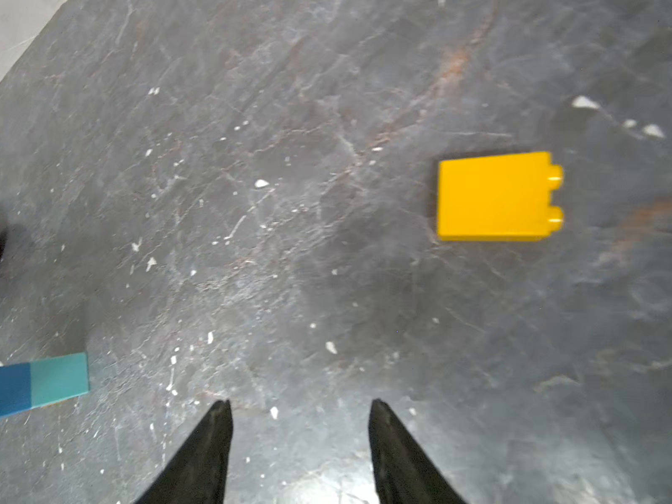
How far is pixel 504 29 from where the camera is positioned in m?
0.15

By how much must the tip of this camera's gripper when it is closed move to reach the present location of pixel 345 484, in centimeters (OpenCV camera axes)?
(1.5, 5.9, 4.9)

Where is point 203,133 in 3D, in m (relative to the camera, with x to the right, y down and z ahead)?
(-0.101, -0.084, 0.204)

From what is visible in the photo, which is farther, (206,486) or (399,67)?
(399,67)

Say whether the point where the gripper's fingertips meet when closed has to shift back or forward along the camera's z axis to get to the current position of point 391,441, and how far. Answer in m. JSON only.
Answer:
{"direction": "back", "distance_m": 0.019}

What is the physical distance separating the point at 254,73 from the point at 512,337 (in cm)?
21.2

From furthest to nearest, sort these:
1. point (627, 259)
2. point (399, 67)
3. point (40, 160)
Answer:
point (40, 160)
point (399, 67)
point (627, 259)

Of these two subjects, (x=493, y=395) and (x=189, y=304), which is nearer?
(x=493, y=395)

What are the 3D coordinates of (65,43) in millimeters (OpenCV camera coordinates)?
(-315, -227, 293)

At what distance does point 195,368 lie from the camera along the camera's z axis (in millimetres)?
181

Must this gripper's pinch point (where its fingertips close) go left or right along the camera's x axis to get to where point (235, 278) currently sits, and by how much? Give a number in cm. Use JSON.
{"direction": "left", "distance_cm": 5.6}

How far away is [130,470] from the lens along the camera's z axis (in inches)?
7.44

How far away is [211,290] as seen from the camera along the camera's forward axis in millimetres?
184

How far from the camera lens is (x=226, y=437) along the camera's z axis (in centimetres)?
8.5

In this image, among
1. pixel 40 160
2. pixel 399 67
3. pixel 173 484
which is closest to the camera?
pixel 173 484

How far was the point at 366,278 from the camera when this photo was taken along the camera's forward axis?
0.15m

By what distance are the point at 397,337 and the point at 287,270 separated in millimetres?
71

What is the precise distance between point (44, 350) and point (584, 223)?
0.41 metres

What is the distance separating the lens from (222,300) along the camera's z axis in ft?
0.59

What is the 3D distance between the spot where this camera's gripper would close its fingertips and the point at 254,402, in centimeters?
8.7

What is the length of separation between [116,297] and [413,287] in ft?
0.76

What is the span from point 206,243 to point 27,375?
6.36 inches

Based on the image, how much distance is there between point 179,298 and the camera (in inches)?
7.58

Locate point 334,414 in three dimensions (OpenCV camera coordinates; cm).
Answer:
(-0.2, 8.0, 14.9)

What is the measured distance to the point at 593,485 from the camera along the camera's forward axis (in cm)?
11.8

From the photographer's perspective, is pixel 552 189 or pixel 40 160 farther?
pixel 40 160

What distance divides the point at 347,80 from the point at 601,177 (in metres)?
0.13
